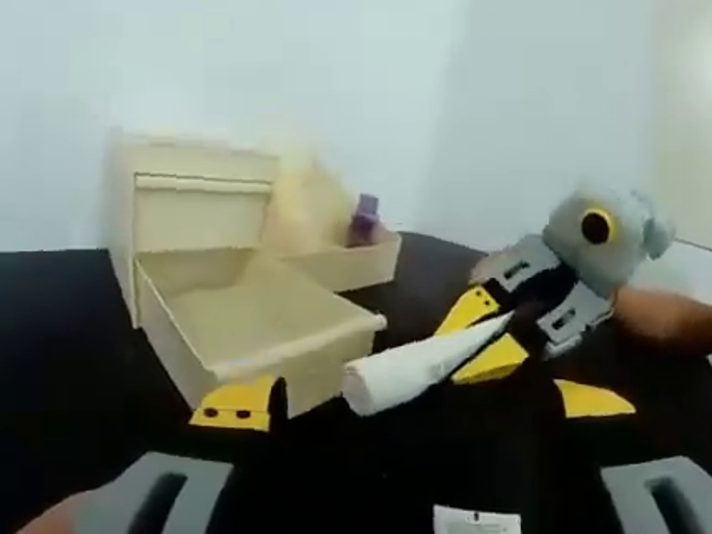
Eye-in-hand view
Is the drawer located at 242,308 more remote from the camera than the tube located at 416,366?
yes
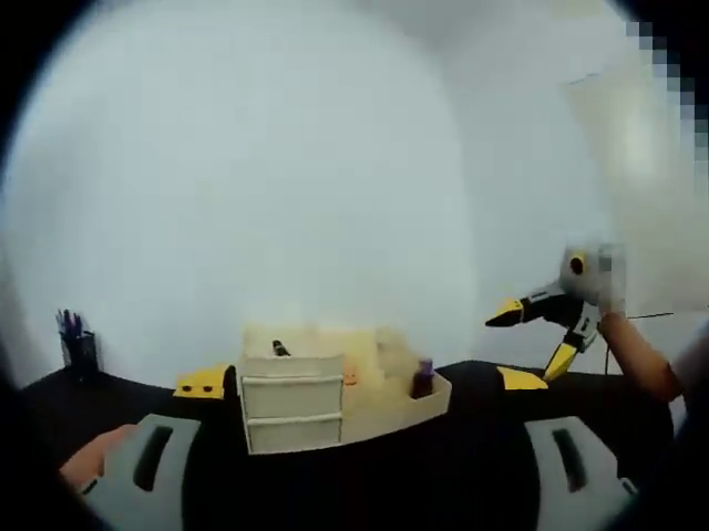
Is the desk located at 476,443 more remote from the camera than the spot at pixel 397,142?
no
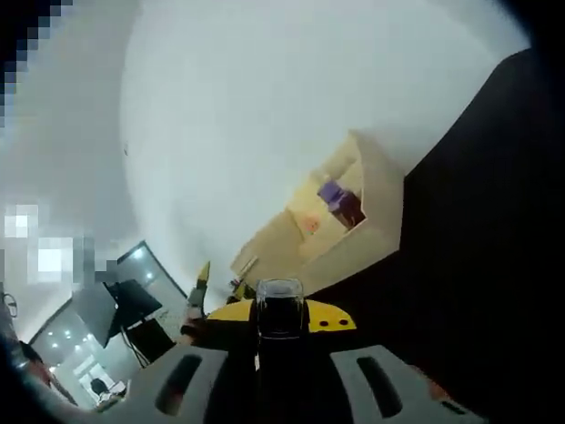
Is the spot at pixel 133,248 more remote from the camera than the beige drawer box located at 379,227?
yes
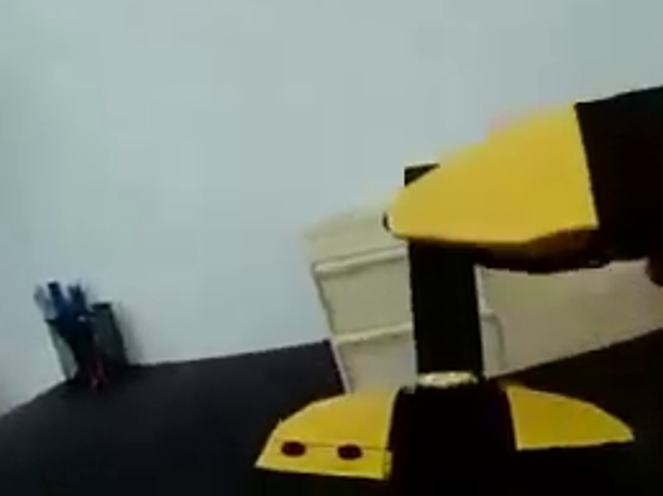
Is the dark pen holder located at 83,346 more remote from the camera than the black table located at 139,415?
yes
